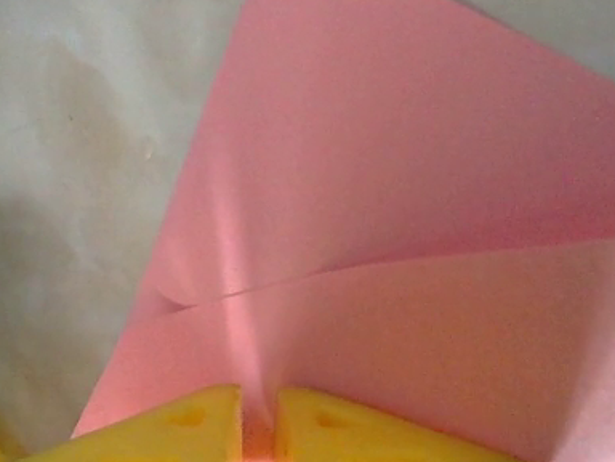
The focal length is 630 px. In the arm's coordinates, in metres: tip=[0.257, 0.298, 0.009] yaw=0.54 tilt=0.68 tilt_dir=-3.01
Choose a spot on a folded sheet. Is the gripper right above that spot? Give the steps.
Folded sheet: pixel (428, 236)
Where the gripper would land: (271, 417)
Gap right in the image: about 0.023 m
Gap up in the image: about 0.032 m
Image right, in the arm's axes = (cos(yaw), sin(yaw)) = (cos(0.54), sin(0.54)) = (0.858, 0.514)
Image up, in the arm's axes = (-sin(yaw), cos(yaw)) = (-0.514, 0.858)
Move = gap right * image right + gap up * image up = 0.023 * (0.858, 0.514) + 0.032 * (-0.514, 0.858) = (0.003, 0.039) m
Goal = tip + move = (0.257, 0.298) + (0.003, 0.039) = (0.260, 0.337) m
Distance to move = sqrt(0.003^2 + 0.039^2) = 0.039 m
Lined up (within 0.02 m)? 0.039 >= 0.02, so no
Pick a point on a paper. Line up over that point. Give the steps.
Paper: pixel (444, 188)
Where the gripper would land: (271, 417)
Gap right in the image: about 0.025 m
Gap up in the image: about 0.038 m
Image right, in the arm's axes = (cos(yaw), sin(yaw)) = (cos(0.54), sin(0.54)) = (0.858, 0.514)
Image up, in the arm's axes = (-sin(yaw), cos(yaw)) = (-0.514, 0.858)
Move = gap right * image right + gap up * image up = 0.025 * (0.858, 0.514) + 0.038 * (-0.514, 0.858) = (0.002, 0.045) m
Goal = tip + move = (0.257, 0.298) + (0.002, 0.045) = (0.259, 0.343) m
Distance to move = sqrt(0.002^2 + 0.045^2) = 0.045 m
Lined up before moving (within 0.02 m)? 0.045 >= 0.02, so no
